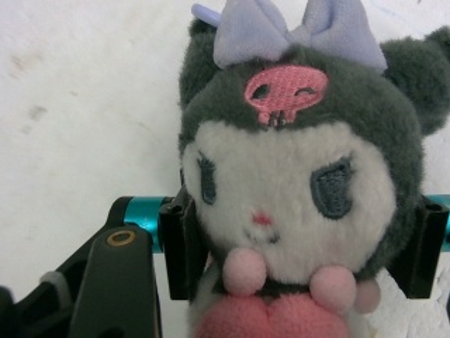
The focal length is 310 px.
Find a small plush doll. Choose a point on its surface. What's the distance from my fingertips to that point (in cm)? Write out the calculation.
Where the fingertips would meet: pixel (279, 186), depth ≈ 11.2 cm
Small plush doll: pixel (314, 104), depth ≈ 5.2 cm
Ahead = object depth - fingertip depth = 5.2 - 11.2 = -6.0 cm
Right of the fingertips ≈ 0.1 cm
Down from the fingertips ≈ -1.7 cm
Distance = √(ahead² + right² + down²) = √((-6.0)² + 0.1² + (-1.7)²) = 6.2 cm
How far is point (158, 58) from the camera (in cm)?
14.6
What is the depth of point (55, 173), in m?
0.142
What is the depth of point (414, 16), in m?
0.131
